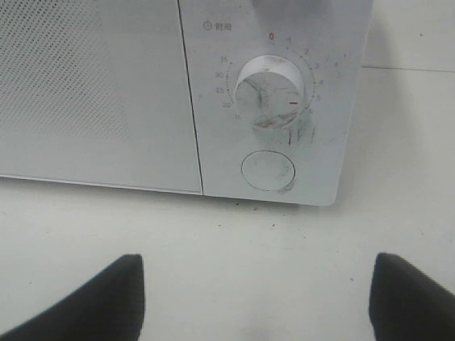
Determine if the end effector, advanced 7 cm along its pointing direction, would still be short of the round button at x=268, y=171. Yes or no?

Yes.

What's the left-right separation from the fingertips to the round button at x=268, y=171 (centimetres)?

Approximately 0.9 cm right.

